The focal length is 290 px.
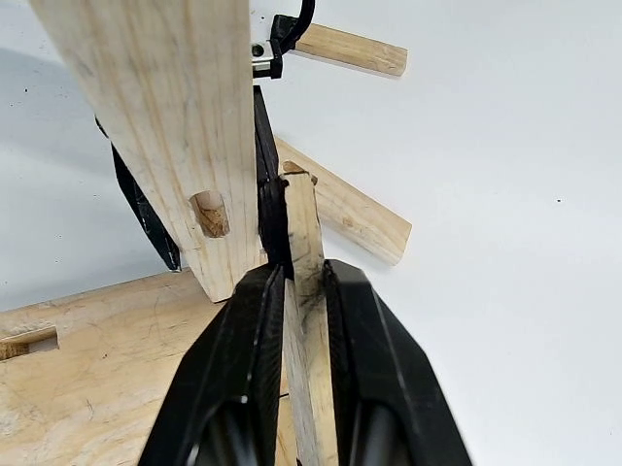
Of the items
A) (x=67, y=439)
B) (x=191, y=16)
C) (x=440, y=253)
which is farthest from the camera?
(x=440, y=253)

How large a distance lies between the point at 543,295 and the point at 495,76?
0.238 metres

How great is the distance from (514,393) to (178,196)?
1.036ft

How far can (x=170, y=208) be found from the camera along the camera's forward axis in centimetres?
9.7

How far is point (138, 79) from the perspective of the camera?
0.062 m

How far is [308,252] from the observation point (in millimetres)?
97

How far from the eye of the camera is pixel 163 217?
0.334 ft

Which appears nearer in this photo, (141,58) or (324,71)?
(141,58)

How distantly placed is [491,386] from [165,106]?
313mm

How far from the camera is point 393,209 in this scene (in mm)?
274

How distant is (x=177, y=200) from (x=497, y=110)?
13.94 inches

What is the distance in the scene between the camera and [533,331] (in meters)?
0.276

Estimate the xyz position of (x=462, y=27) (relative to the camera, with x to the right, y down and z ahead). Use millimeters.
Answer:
(171, -248, 327)

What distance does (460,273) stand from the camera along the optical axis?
0.900 feet

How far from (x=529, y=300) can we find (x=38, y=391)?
406 mm

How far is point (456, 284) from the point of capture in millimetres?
272

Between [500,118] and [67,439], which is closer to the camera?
[67,439]

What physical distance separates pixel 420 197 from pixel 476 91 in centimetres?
14.3

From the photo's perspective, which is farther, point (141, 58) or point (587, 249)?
point (587, 249)

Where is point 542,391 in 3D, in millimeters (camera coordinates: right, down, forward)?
(213, 127, 267)

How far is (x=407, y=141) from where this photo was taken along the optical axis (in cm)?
29.0

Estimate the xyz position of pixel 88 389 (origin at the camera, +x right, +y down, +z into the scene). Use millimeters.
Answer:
(-152, 96, 205)

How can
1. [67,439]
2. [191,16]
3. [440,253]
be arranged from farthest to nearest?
[440,253] > [67,439] > [191,16]
